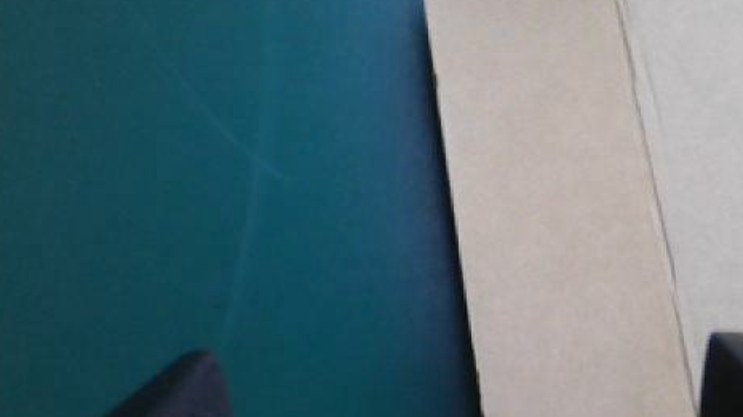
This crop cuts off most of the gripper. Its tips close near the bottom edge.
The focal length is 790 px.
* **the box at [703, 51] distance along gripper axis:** 26 centimeters
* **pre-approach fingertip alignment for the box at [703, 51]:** 11 centimeters right and 0 centimeters up
